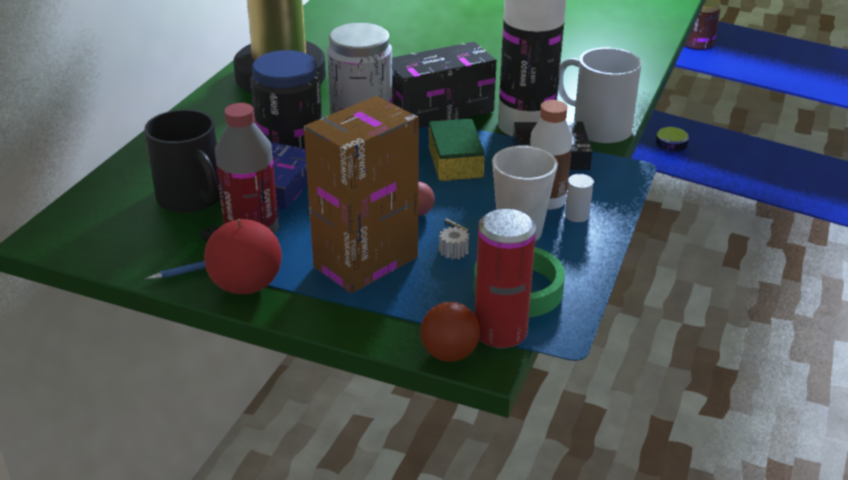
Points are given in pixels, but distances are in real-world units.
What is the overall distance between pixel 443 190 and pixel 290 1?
36.2 cm

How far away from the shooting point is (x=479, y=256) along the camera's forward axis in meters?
0.97

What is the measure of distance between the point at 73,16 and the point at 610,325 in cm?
133.6

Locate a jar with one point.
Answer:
(358,65)

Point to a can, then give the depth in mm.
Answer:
(504, 277), 966 mm

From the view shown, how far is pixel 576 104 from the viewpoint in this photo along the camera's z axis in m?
1.36

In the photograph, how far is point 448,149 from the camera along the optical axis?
4.135ft

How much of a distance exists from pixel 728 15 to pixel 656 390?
1.95 meters

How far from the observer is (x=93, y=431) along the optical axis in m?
1.55

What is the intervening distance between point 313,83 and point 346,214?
299 mm

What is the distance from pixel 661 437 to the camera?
1967 mm

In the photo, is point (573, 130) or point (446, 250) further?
point (573, 130)

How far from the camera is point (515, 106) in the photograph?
133.7 cm

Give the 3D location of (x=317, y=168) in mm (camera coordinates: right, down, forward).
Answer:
(-106, -71, 1040)

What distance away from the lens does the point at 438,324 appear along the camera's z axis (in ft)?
3.20

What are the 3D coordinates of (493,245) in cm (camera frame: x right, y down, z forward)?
(6.3, 0.5, 95.0)

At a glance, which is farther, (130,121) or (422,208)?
(130,121)

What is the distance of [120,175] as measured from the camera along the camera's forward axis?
4.203 ft

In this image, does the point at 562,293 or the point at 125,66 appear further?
the point at 125,66
